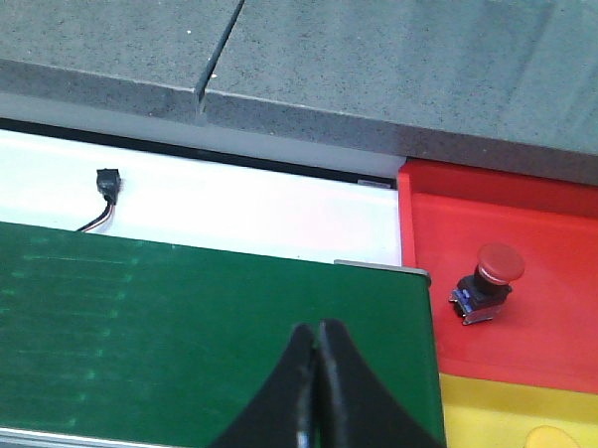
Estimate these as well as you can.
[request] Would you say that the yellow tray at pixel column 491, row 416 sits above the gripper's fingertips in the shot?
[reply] no
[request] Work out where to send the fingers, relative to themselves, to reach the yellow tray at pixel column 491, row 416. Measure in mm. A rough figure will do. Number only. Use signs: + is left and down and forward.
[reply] -134, 205, 214
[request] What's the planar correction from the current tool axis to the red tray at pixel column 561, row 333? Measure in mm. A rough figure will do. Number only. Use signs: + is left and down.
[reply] -220, 178
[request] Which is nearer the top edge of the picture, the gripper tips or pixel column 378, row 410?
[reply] the gripper tips
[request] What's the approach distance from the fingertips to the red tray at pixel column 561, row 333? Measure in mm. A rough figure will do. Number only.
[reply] 292
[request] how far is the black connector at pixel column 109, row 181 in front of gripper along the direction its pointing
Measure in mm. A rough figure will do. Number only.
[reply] 376
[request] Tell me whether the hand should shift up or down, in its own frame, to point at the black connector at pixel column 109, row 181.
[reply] down
